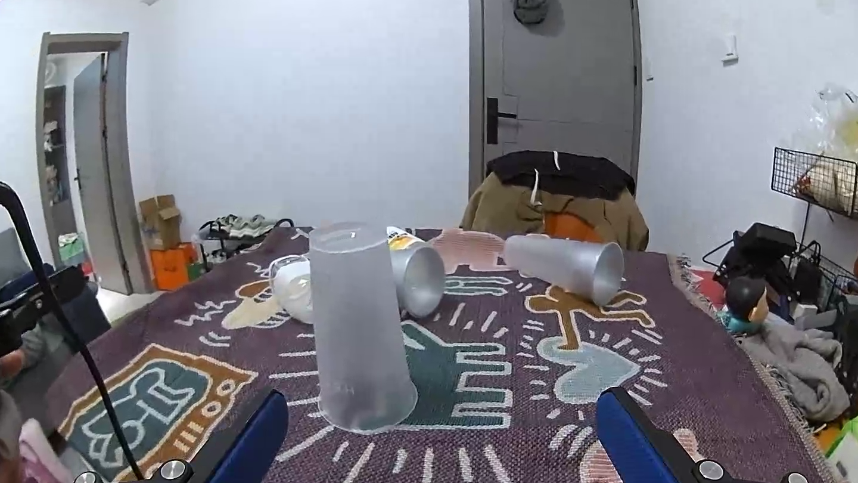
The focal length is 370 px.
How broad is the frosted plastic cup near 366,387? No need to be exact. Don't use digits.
six centimetres
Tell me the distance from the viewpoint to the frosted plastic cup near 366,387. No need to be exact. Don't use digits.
twenty-seven centimetres
